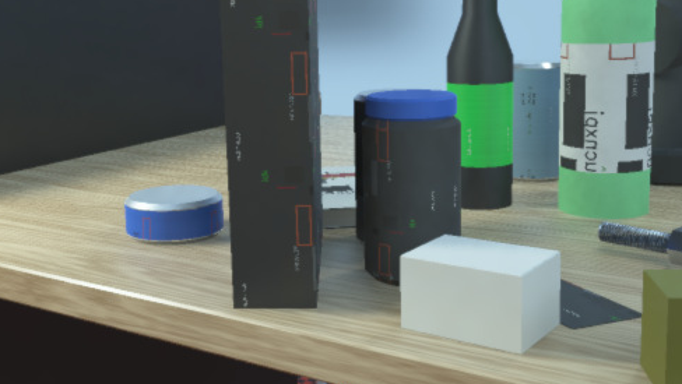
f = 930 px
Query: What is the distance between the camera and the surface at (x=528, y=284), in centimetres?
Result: ~53.4 cm
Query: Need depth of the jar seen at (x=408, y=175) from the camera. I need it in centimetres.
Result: ~63.1 cm
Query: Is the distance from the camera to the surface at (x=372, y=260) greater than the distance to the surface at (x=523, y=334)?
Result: yep
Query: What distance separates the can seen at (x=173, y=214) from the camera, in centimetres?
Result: ~75.8 cm
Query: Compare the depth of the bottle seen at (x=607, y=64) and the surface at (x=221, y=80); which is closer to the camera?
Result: the bottle seen at (x=607, y=64)
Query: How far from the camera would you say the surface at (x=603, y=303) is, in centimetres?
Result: ~61.6 cm
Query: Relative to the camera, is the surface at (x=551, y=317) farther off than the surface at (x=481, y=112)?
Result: nope
